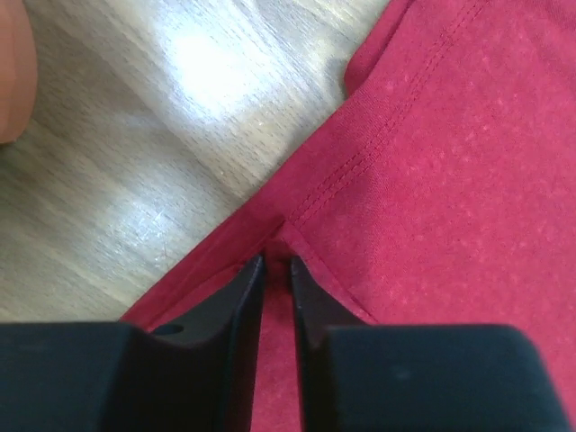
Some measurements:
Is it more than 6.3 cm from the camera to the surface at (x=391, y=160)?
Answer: yep
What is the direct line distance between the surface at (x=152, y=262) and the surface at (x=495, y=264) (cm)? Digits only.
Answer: 15.7
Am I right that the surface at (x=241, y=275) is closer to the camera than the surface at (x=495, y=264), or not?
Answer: yep
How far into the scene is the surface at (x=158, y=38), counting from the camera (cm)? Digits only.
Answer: 12.9
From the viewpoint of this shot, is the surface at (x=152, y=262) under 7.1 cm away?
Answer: nope
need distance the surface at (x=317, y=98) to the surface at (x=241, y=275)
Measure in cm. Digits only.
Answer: 7.6
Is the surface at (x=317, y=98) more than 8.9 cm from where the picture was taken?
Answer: yep
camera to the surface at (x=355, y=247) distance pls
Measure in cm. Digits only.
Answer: 15.3
